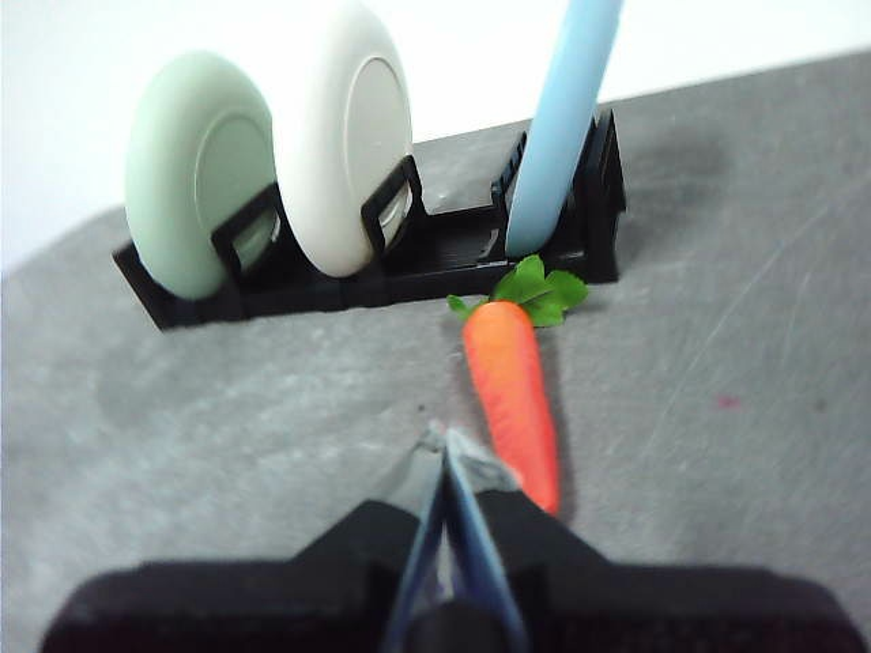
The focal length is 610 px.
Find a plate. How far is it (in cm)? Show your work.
Position in the image: (200, 136)
Edge pixels: (144, 267), (241, 71)
Apparent span = sqrt((241 - 144)**2 + (267 - 71)**2) = 219 px
Actual span ~ 16.6 cm
Distance from the camera = focal length * actual span / apparent span = 610 * 16.6 / 219 = 46.2 cm
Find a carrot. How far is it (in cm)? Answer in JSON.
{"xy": [527, 299], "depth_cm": 37.2}
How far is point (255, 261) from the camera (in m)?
0.53
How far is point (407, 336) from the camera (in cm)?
42.1
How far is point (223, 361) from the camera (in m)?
0.47
